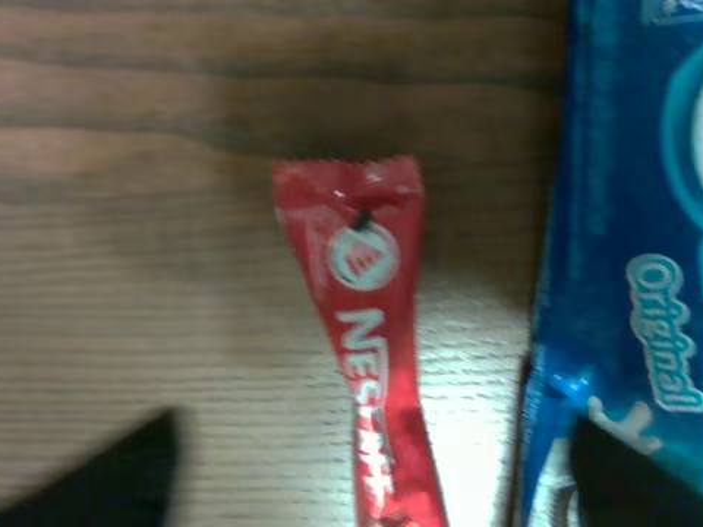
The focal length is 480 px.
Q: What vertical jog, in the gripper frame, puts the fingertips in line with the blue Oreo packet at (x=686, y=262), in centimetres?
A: 3.4 cm up
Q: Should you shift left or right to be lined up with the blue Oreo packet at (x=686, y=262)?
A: right
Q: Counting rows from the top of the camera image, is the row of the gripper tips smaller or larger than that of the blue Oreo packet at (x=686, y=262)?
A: larger
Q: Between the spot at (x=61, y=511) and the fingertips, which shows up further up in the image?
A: the fingertips
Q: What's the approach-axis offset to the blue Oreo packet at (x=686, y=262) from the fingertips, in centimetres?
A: 0.7 cm
